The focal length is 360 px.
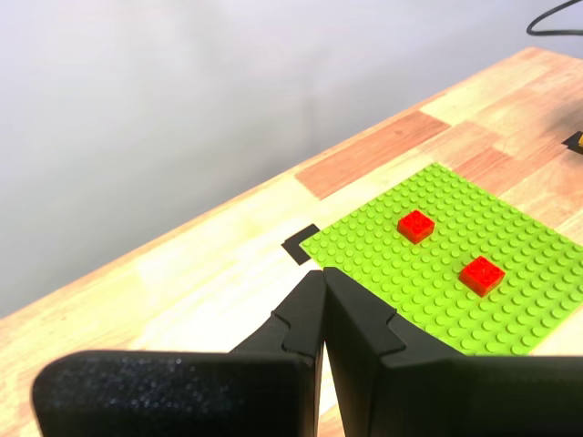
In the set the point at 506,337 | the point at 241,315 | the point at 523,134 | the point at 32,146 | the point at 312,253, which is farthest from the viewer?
the point at 32,146

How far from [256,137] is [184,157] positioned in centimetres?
24.1

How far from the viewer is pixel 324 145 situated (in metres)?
1.345

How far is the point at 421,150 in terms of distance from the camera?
58.1cm

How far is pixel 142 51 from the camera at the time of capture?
83.8 centimetres

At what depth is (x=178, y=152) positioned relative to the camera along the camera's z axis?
1037 mm

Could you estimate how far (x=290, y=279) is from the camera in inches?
17.43

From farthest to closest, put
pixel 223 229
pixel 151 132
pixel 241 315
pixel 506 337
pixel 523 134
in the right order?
pixel 151 132
pixel 523 134
pixel 223 229
pixel 241 315
pixel 506 337

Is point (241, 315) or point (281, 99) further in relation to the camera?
point (281, 99)

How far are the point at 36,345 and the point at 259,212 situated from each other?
1.056ft

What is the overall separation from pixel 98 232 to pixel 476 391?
3.763 ft

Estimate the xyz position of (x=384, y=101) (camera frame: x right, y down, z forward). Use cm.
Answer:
(37.2, -45.2, 138.7)

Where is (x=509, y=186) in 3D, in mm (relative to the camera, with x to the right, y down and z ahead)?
(311, -45, 502)

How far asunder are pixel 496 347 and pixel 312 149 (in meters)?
1.053

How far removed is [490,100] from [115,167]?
0.893 meters

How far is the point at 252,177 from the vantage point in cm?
124.4

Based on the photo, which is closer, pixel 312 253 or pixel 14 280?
pixel 312 253

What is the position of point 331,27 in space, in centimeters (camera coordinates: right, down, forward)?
(12.8, -57.8, 108.3)

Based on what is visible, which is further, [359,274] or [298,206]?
[298,206]

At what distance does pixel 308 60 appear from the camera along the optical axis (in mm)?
1103

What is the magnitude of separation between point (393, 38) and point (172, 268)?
3.768ft

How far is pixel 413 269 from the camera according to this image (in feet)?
1.391

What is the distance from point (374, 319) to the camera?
0.232 ft
